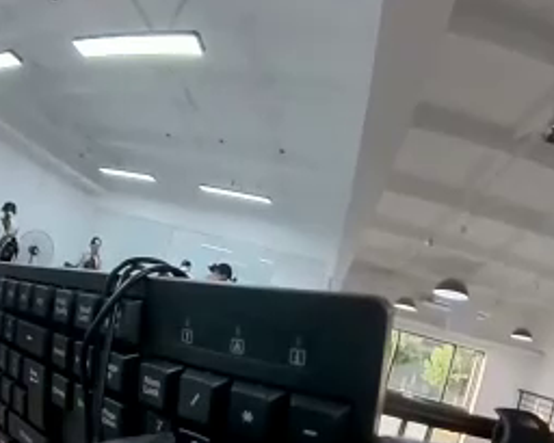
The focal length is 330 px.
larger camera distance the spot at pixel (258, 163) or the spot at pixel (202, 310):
The spot at pixel (258, 163)
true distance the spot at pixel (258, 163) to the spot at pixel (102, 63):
2.80 metres
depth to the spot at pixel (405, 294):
6.70 metres
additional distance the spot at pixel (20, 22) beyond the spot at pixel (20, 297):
3.05 metres
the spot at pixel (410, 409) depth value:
0.97 metres
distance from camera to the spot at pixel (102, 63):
3.90 metres
